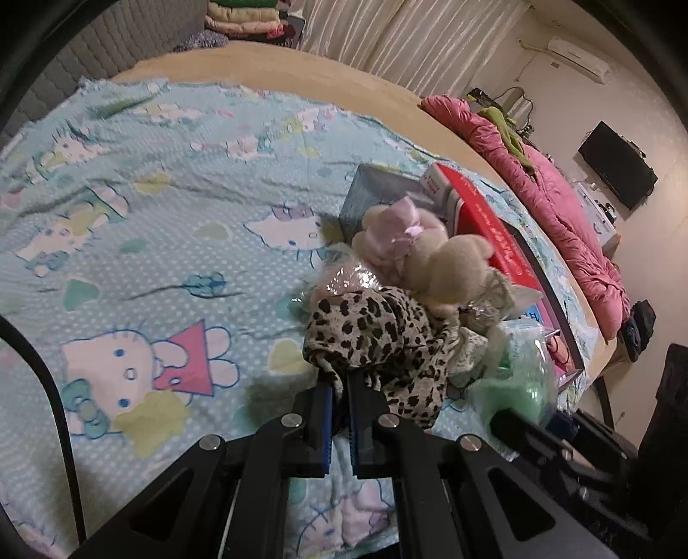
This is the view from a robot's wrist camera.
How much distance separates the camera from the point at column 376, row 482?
13.7cm
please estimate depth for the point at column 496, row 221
23.0cm
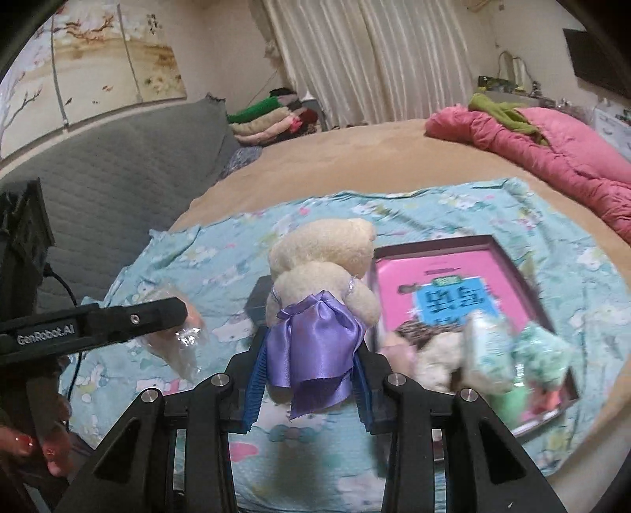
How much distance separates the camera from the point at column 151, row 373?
32.6cm
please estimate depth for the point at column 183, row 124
109.2cm
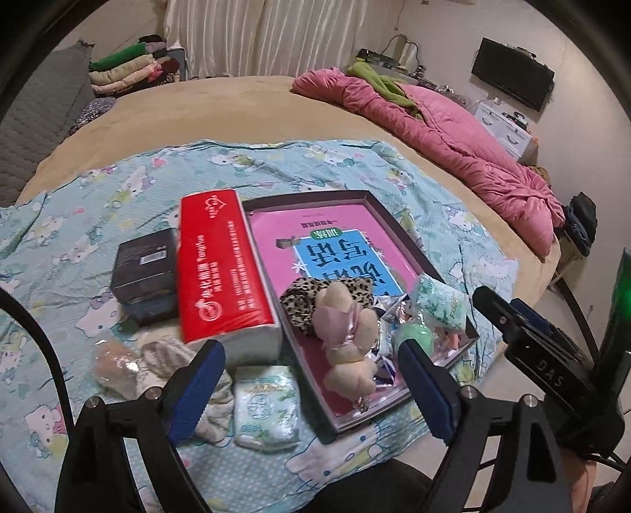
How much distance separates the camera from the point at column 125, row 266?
19.7cm
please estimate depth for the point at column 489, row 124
129.5cm
